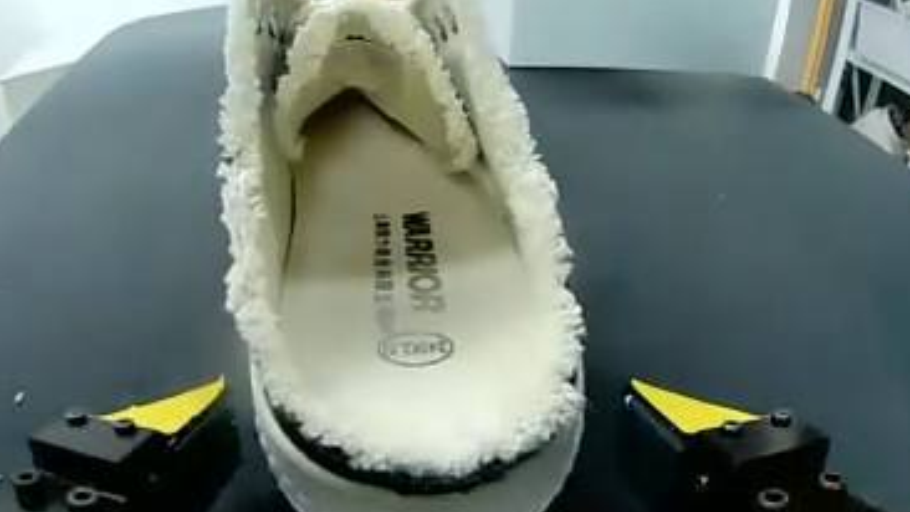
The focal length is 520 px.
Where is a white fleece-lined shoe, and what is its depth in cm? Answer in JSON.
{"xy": [406, 311], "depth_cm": 12.9}
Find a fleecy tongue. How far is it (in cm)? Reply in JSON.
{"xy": [361, 45], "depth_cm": 15.2}
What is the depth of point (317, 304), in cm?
13.0
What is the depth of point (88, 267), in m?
0.171
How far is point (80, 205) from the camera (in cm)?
20.8
